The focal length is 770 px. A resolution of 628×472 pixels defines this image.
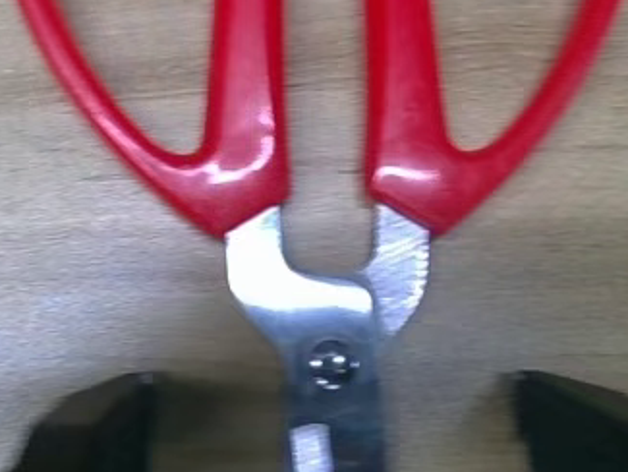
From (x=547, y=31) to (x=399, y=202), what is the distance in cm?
3.3

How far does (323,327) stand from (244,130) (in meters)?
0.027

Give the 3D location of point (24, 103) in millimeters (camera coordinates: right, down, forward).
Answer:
(-39, -18, 102)

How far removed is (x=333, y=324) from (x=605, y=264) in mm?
40

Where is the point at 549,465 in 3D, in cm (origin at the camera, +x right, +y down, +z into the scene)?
(2.8, 2.7, 9.0)

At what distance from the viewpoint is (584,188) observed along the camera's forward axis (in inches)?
4.28

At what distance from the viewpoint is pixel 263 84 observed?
0.096 m

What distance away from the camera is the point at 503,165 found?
101 millimetres

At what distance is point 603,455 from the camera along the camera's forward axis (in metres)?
0.080

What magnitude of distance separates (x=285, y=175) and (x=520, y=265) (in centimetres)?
3.5

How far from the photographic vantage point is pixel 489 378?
0.345 feet

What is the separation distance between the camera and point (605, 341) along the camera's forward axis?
0.354 ft

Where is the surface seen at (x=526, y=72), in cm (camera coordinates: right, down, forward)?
(2.9, -2.2, 10.8)

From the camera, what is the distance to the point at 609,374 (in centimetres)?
10.8

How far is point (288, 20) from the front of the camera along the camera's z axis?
105 millimetres

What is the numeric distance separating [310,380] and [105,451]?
0.031 meters

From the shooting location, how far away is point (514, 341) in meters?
0.106
